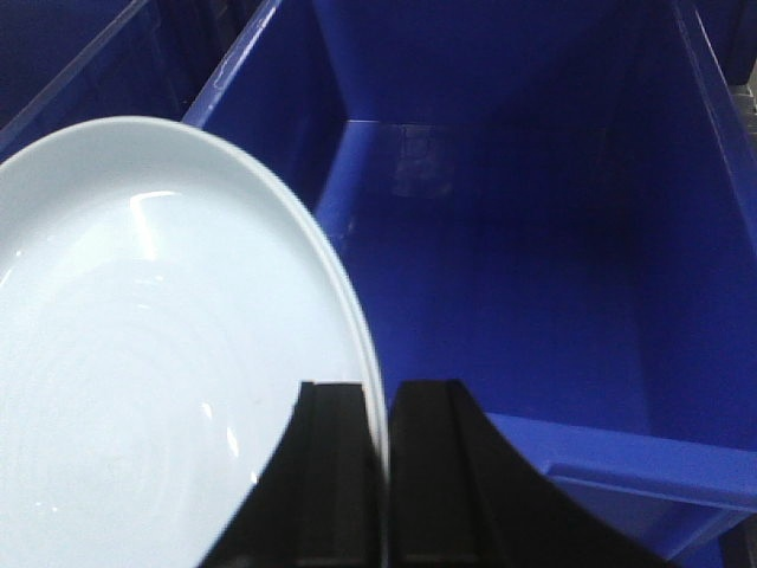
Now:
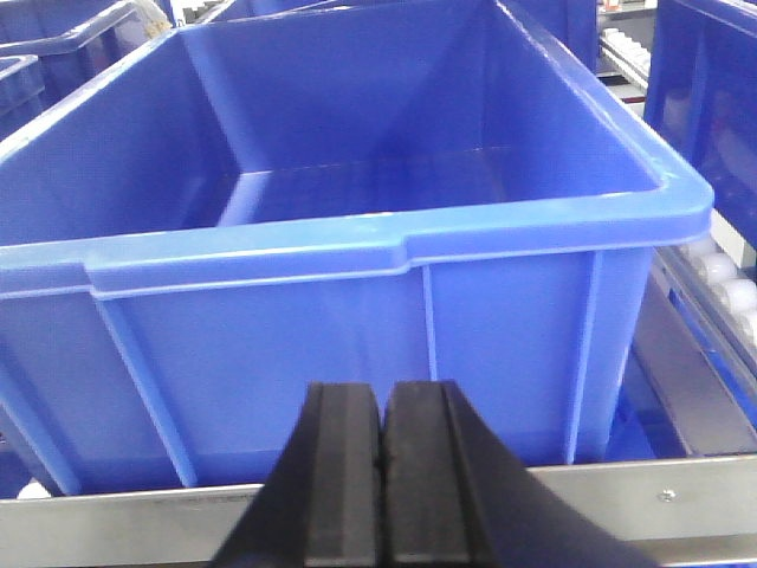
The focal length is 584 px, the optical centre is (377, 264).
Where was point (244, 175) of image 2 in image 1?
[350, 122]
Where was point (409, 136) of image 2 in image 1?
[531, 107]
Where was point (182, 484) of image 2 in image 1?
hidden
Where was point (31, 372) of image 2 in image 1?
hidden
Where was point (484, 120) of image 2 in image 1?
[618, 104]
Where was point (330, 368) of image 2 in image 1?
hidden
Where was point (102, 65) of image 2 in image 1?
out of view
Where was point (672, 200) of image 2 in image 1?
out of view
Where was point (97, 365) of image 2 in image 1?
hidden
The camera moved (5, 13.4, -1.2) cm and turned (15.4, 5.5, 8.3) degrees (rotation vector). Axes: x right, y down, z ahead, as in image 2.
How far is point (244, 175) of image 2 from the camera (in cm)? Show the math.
Same point in image 1: (350, 122)
Lens distortion: small
Without the rotation = (350, 122) rotated by (-15.4, -5.5, -8.3) degrees = (286, 290)
Shift in y = 290 − 175 = 115 px
Pixels from centre = 290 − 264 = 26 px
Depth = (focal length × move down − pixels from centre × move ahead) / shift = (584 × 13.4 − 26 × (-1.2)) / 115 = (7825.6 − (-31.2)) / 115 = 7856.8 / 115 = 68.3 cm
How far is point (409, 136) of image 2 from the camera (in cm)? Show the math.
Same point in image 1: (531, 107)
Lens distortion: small
Without the rotation = (531, 107) rotated by (-15.4, -5.5, -8.3) degrees = (456, 253)
Shift in y = 253 − 136 = 117 px
Pixels from centre = 253 − 264 = -11 px
Depth = (focal length × move down − pixels from centre × move ahead) / shift = (584 × 13.4 − (-11) × (-1.2)) / 117 = (7825.6 − 13.2) / 117 = 7812.4 / 117 = 66.8 cm
